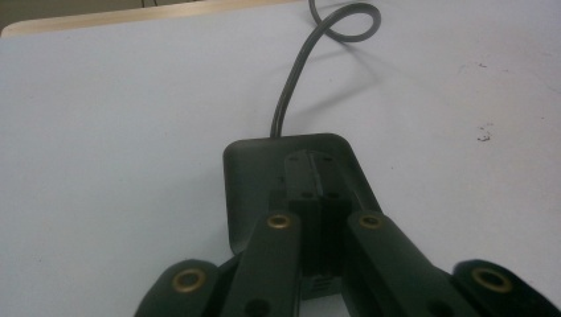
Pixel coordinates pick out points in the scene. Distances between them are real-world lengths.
distance from point 504,234 to point 132,95 is roughly 29.7 cm
The camera's distance to point 355,279 comes out to 6.9 cm.
Point 355,279 and point 471,180 are 18.0 cm apart.
The depth of point 471,180 is 20.4 cm.
